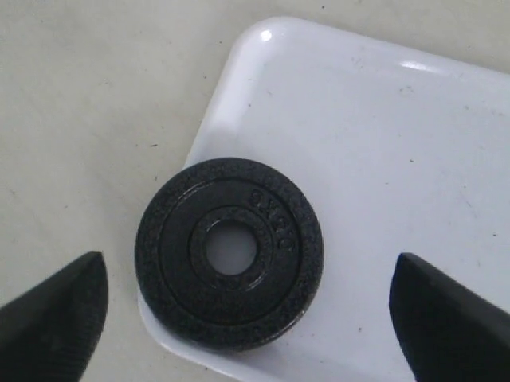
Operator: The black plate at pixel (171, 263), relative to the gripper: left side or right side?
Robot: left
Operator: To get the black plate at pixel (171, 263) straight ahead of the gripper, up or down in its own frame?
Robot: down
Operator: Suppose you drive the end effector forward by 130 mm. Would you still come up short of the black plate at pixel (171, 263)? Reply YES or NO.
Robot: NO
